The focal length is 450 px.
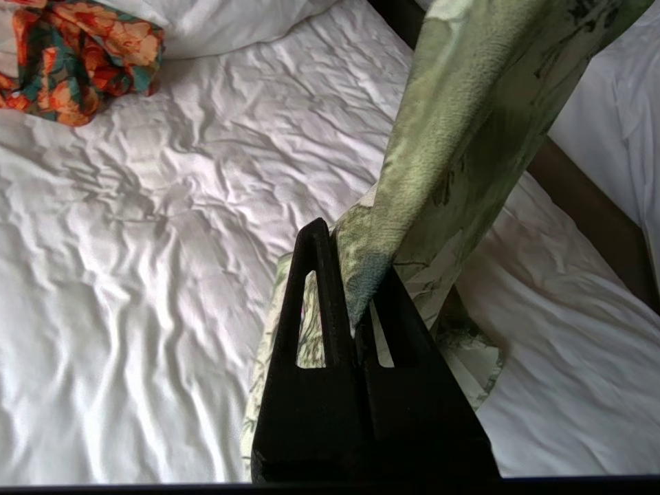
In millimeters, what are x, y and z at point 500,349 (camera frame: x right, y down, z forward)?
(238, 144, 639)

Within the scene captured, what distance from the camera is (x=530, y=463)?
0.572 m

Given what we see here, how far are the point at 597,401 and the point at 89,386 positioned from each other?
671 millimetres

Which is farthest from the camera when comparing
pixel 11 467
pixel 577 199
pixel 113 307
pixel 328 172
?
pixel 577 199

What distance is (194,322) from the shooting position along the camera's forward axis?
0.578 meters

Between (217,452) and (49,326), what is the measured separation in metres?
0.265

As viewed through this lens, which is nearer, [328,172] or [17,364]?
[17,364]

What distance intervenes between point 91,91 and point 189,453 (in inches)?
23.41

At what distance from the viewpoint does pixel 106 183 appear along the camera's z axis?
0.668m

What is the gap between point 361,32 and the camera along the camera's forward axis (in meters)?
1.033

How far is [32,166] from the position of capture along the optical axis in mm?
647

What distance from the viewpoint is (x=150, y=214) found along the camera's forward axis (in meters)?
0.654

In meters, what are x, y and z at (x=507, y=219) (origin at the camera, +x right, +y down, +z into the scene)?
(0.305, -0.048, 0.790)

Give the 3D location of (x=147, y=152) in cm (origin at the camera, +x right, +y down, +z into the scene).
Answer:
(-30.8, -16.0, 72.0)

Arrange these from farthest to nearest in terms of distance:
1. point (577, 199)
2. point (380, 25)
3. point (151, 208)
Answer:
point (577, 199), point (380, 25), point (151, 208)

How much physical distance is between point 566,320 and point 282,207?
47.2 cm

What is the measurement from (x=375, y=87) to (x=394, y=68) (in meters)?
0.091

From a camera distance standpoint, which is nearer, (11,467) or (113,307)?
(11,467)

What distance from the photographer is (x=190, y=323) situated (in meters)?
0.576

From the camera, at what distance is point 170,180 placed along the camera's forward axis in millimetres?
701

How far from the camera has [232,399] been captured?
0.535 m

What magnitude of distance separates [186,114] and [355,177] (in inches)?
12.92
